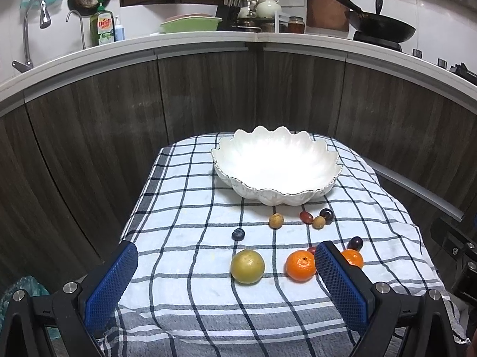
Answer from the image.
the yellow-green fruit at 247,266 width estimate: 4.7 cm
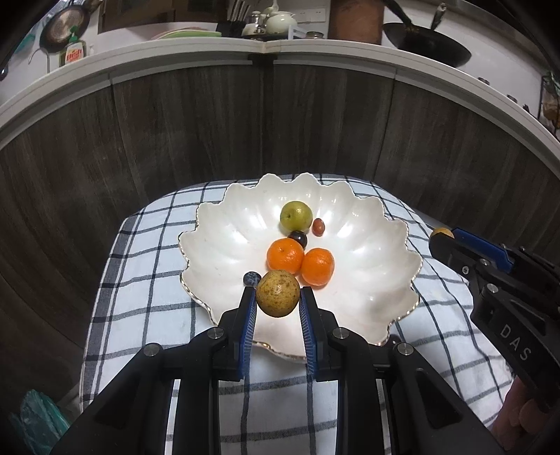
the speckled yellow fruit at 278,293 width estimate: 2.4 cm
